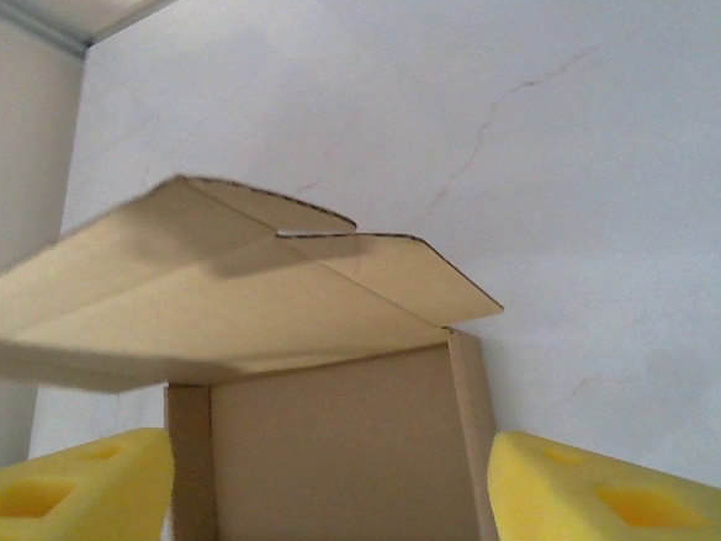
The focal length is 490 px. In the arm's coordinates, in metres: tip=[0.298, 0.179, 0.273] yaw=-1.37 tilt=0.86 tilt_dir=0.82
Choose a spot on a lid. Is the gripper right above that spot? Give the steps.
Lid: at (229, 293)
Spot straight below the gripper: (560, 401)
Error right in the image ≈ -0.115 m
Error up in the image ≈ 0.054 m
Image right, in the arm's axes = (cos(yaw), sin(yaw)) = (cos(-1.37), sin(-1.37)) = (0.199, -0.980)
Image up, in the arm's axes = (-sin(yaw), cos(yaw)) = (0.980, 0.199)
Move = error right * image right + error up * image up = -0.115 * (0.199, -0.980) + 0.054 * (0.980, 0.199) = (0.030, 0.123) m
Target = tip + move = (0.298, 0.179) + (0.030, 0.123) = (0.328, 0.302) m
Distance to move = sqrt(0.030^2 + 0.123^2) = 0.127 m
Lined up (within 0.02 m)? 0.127 >= 0.02, so no
